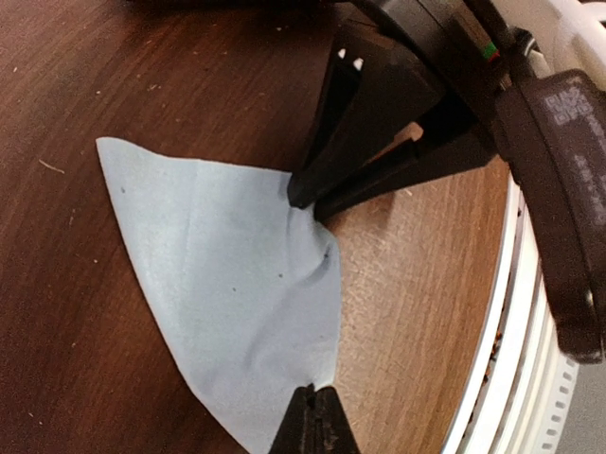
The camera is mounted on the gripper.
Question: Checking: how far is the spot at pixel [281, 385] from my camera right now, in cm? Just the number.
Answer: 12.4

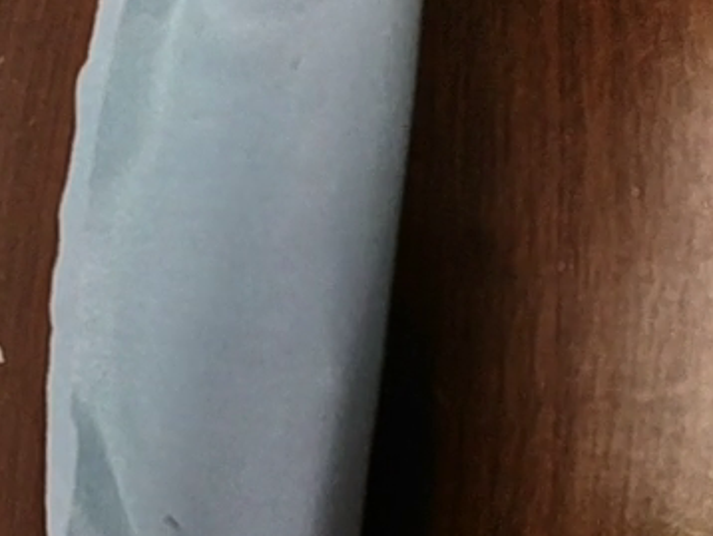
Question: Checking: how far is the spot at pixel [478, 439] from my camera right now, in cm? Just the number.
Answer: 9.5

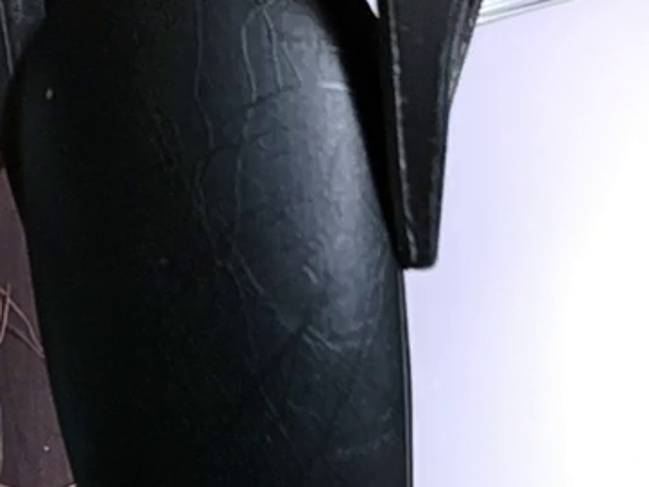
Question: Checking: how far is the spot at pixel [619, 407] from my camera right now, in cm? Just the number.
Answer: 59.3

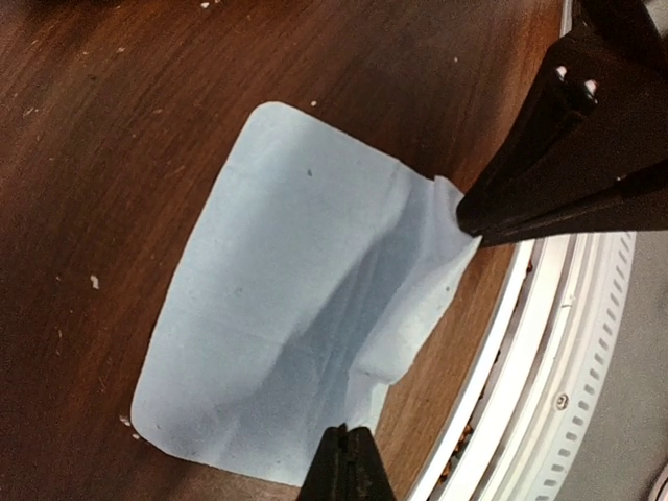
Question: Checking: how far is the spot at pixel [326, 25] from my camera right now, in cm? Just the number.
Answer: 13.5

